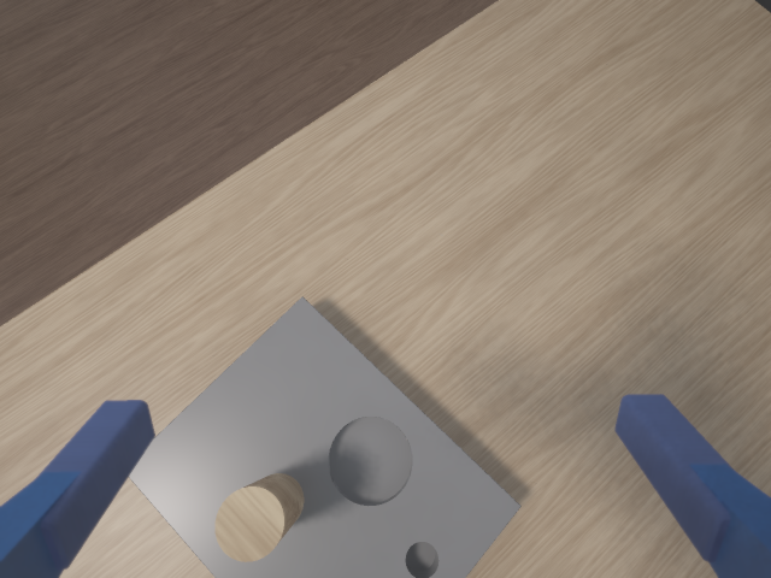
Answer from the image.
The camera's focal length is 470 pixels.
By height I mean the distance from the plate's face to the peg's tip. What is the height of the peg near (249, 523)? Approx. 6.0 centimeters.
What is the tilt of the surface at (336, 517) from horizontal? Approx. 0 degrees.
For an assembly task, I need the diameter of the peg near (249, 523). Approx. 2.8 centimeters.
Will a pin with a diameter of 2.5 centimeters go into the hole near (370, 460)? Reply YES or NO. YES.
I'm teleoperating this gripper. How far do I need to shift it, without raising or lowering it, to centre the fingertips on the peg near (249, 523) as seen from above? Approx. 6.4 centimeters.
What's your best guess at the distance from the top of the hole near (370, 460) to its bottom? Approx. 0.9 centimeters.
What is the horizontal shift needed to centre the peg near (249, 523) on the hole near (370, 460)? Approx. 5.3 centimeters.
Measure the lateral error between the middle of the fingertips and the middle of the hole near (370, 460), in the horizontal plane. Approx. 1.9 centimeters.
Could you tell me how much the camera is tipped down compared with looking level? Approx. 73 degrees.
